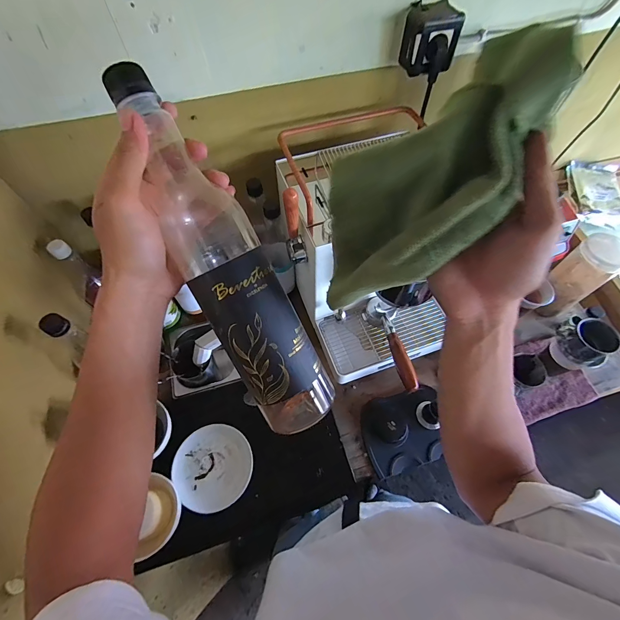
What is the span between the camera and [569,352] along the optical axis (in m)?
0.63

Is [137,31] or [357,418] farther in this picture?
[357,418]

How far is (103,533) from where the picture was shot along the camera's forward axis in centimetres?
22.6

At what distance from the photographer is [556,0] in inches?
21.52

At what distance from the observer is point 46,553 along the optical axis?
0.698 feet

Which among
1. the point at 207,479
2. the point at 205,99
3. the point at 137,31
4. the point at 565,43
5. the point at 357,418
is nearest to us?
the point at 565,43

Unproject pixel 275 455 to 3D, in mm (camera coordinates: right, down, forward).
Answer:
(-68, 288, 628)

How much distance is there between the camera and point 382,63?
1.830 feet

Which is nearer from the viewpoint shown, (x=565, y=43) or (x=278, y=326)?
(x=565, y=43)

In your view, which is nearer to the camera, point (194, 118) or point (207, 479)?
point (194, 118)

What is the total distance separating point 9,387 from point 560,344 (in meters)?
0.93

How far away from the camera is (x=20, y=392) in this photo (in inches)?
17.45

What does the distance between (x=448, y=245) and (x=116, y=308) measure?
238 mm

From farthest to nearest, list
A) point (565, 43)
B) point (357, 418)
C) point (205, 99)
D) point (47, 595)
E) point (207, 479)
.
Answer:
point (357, 418), point (207, 479), point (205, 99), point (47, 595), point (565, 43)

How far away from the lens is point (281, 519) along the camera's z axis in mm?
585

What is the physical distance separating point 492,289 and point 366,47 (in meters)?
0.53

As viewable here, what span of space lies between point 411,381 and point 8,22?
0.78 m

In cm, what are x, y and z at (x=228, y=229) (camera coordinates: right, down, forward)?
(-6.4, -6.3, 24.8)

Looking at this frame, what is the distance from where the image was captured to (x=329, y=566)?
1.108 ft

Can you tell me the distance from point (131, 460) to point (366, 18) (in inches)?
27.45

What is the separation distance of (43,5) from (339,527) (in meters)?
0.77

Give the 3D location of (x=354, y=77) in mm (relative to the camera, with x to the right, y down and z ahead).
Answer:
(78, -413, 564)

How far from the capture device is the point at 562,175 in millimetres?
980
